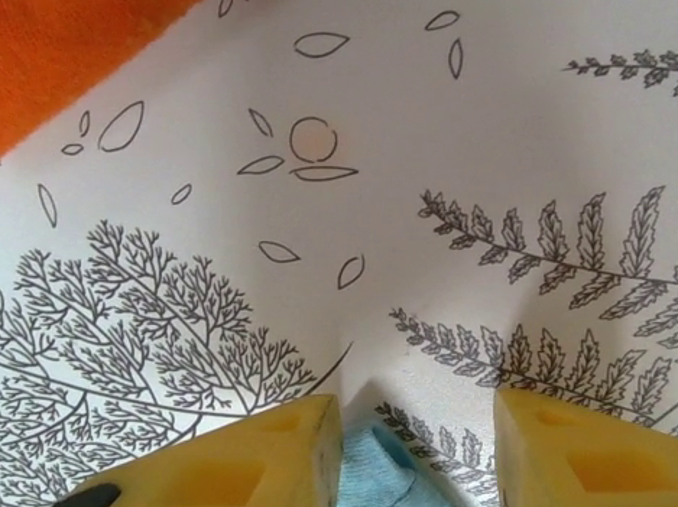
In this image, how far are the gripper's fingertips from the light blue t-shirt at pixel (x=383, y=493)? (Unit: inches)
0.6in.
